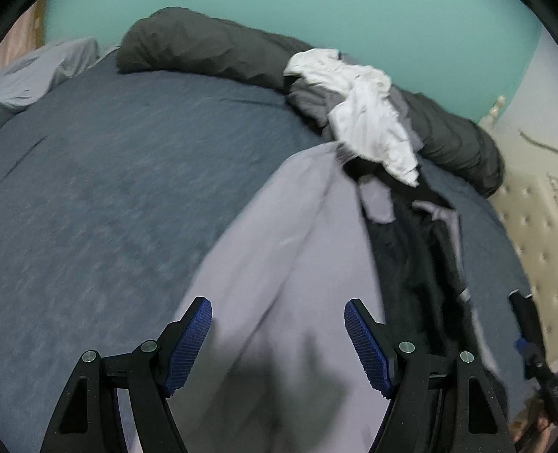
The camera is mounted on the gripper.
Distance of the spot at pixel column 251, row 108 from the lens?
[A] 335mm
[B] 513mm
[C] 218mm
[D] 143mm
B
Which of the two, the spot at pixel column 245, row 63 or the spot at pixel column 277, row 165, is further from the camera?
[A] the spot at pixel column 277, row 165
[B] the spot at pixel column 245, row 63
B
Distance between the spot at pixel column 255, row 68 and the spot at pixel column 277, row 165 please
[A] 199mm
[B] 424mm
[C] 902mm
B
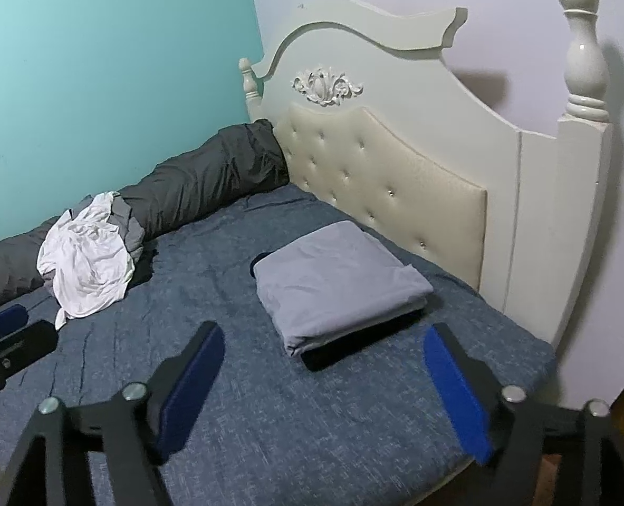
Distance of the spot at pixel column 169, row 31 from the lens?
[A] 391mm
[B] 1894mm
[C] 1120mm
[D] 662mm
C
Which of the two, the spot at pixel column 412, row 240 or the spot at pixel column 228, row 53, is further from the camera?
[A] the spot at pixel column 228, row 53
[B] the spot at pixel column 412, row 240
A
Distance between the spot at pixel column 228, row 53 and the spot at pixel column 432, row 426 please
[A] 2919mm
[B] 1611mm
B
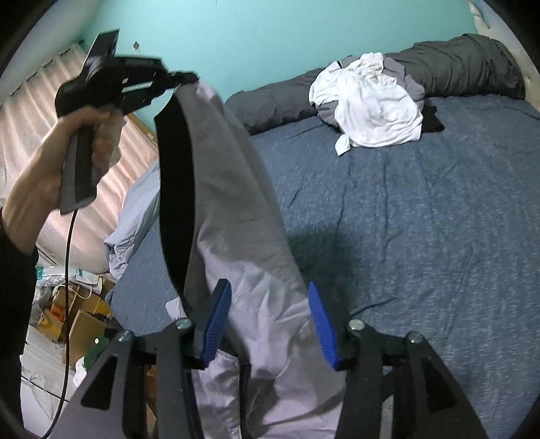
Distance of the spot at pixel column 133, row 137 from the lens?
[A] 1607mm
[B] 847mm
A
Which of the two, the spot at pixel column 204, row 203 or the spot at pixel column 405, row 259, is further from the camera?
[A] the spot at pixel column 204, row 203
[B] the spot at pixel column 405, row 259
B
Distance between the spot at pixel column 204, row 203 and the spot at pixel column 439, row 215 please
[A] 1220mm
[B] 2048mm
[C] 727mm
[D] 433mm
D
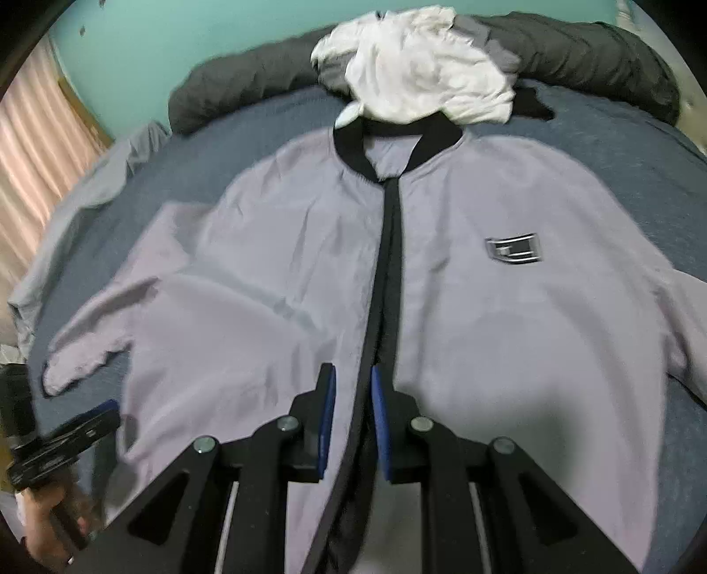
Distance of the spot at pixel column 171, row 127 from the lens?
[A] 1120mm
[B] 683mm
B
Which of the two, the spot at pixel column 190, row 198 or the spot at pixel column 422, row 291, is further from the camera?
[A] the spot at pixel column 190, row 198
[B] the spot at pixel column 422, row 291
A
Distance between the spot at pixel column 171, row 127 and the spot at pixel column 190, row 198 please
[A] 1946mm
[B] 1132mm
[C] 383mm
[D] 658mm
D
